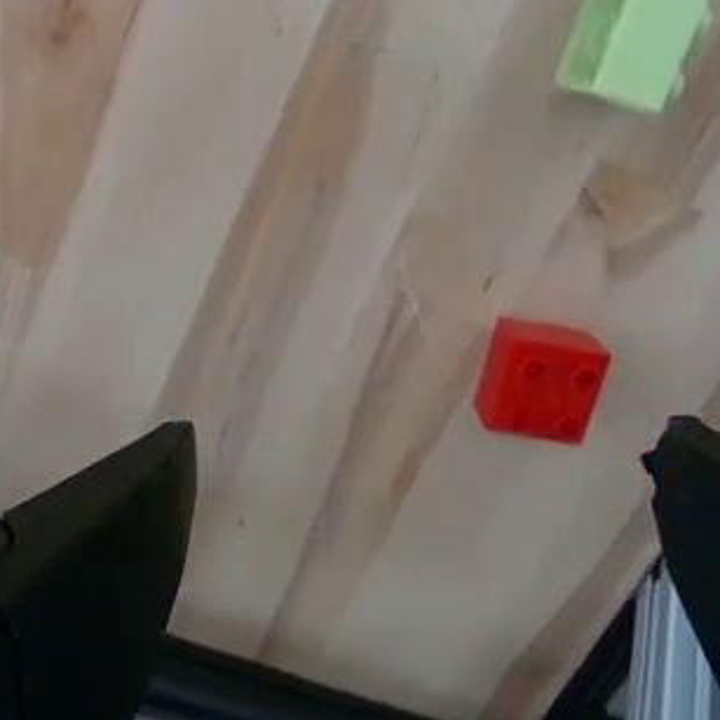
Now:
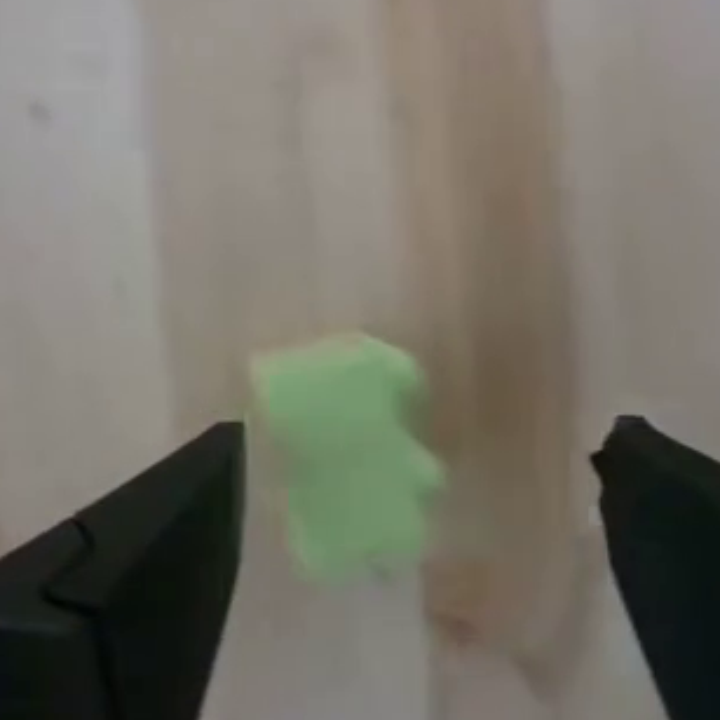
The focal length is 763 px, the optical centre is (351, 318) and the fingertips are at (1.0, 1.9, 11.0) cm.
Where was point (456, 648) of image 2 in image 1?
[583, 218]
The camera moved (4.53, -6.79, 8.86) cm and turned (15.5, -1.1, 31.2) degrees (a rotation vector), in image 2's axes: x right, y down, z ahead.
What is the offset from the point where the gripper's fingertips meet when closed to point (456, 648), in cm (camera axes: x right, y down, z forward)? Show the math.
Match in image 1: (583, 218)
Lens distortion: small
Without the rotation = (583, 218) rotated by (-15.5, 1.1, -31.2) degrees = (564, 307)
Disparity in y = 307 - 648 = -341 px
Pixels from centre = 307 - 318 = -11 px
Depth = (focal length * move down - pixels from centre * move ahead) / disparity = (763 * (-6.79) - (-11) * 8.86) / (-341) = (-5180.77 - (-97.46)) / (-341) = -5083.31 / (-341) = 14.9 cm
Right of the camera = (x - centre x) * depth / focal length = (456 - 351) * 14.9 / 763 = 2.1 cm
Down from the camera = (y - centre y) * depth / focal length = (648 - 318) * 14.9 / 763 = 6.4 cm
From the fingertips = (right, down, depth) - fingertips = (2.1, 6.4, 14.9) - (1.0, 1.9, 11.0) = (1.1, 4.5, 3.9) cm
Would the fingertips close on that exact spot? no
